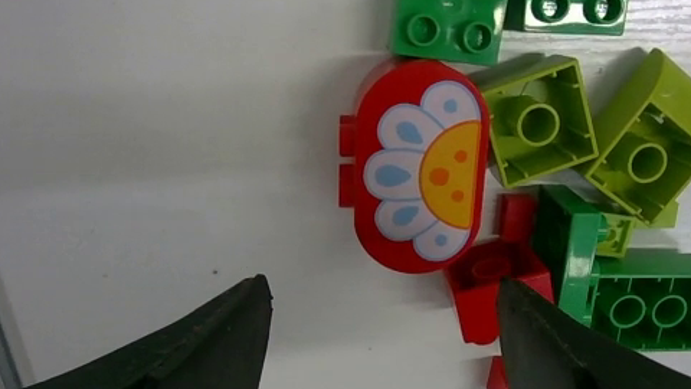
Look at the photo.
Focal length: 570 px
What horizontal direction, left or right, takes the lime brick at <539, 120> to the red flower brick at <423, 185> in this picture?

Left

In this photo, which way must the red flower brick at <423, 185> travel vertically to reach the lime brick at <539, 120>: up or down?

Up

